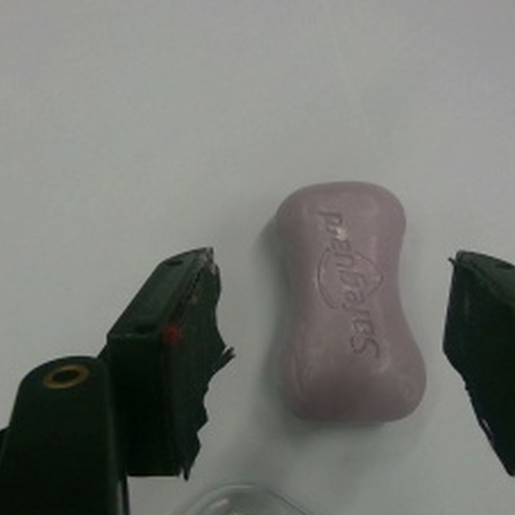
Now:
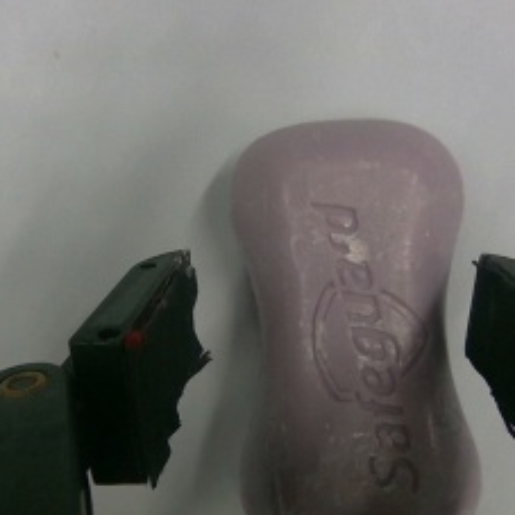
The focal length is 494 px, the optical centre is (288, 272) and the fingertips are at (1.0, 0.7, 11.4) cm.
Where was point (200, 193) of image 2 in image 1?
[257, 234]
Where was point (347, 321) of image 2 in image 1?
[336, 267]
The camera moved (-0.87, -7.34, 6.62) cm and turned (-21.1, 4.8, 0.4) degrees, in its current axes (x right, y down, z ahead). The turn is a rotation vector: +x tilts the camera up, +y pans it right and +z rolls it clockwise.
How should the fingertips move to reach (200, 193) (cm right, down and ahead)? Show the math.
Match in image 1: (257, 234)
Lens distortion: small
With the camera's turn undone = (257, 234) rotated by (21.1, -4.8, -0.4) degrees = (208, 35)
Parallax in y = 35 − 193 = -158 px
Pixels from centre = 35 − 272 = -237 px
Depth = (focal length × move down − pixels from centre × move ahead) ÷ parallax = (494 × (-7.34) − (-237) × 6.62) ÷ (-158) = (-3625.96 − (-1568.94)) ÷ (-158) = -2057.02 ÷ (-158) = 13.0 cm
Right of the camera = (x − centre x) × depth ÷ focal length = (200 − 288) × 13.0 ÷ 494 = -2.3 cm
Down from the camera = (y − centre y) × depth ÷ focal length = (193 − 272) × 13.0 ÷ 494 = -2.1 cm
Offset = (right, down, depth) − fingertips = (-2.3, -2.1, 13.0) − (1.0, 0.7, 11.4) = (-3.3, -2.8, 1.6) cm
If I closed now, would that point be between the fingertips? no
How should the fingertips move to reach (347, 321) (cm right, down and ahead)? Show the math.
Match in image 1: (336, 267)
Lens distortion: small
With the camera's turn undone = (336, 267) rotated by (21.1, -4.8, -0.4) degrees = (295, 76)
Parallax in y = 76 − 321 = -245 px
Pixels from centre = 76 − 272 = -196 px
Depth = (focal length × move down − pixels from centre × move ahead) ÷ parallax = (494 × (-7.34) − (-196) × 6.62) ÷ (-245) = (-3625.96 − (-1297.52)) ÷ (-245) = -2328.44 ÷ (-245) = 9.5 cm
Right of the camera = (x − centre x) × depth ÷ focal length = (347 − 288) × 9.5 ÷ 494 = 1.1 cm
Down from the camera = (y − centre y) × depth ÷ focal length = (321 − 272) × 9.5 ÷ 494 = 0.9 cm
Offset = (right, down, depth) − fingertips = (1.1, 0.9, 9.5) − (1.0, 0.7, 11.4) = (0.1, 0.2, -1.9) cm
If I closed now, would that point be between the fingertips? yes
